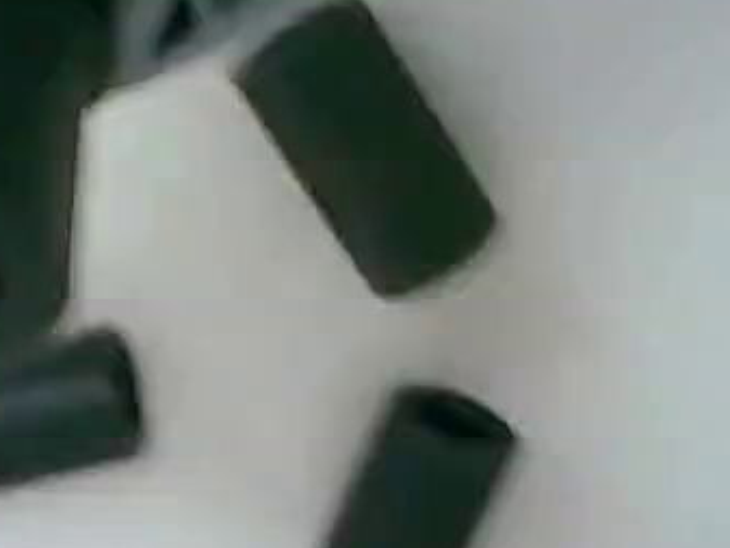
[request] The loose sleeves located at (408, 525) and the surface at (408, 386): which one is nearer to the camera?
(a) the surface at (408, 386)
(b) the loose sleeves located at (408, 525)
[reply] b
[request] what depth is the surface at (319, 241) at
(a) 12.5 inches
(b) 44.1 inches
(c) 23.5 inches
[reply] a
[request] How far is it from the loose sleeves located at (408, 525) over to the surface at (408, 386)?
(a) 2.3 inches
(b) 1.5 inches
[reply] a
